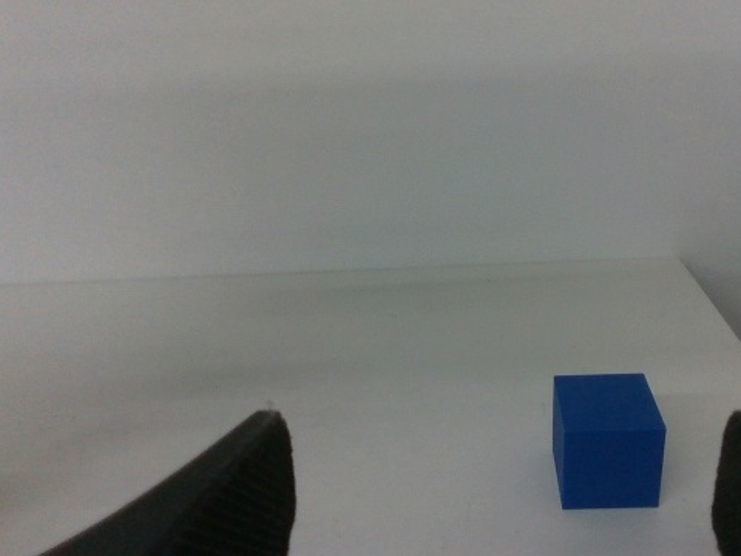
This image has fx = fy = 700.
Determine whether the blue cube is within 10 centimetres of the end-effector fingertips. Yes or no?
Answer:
no
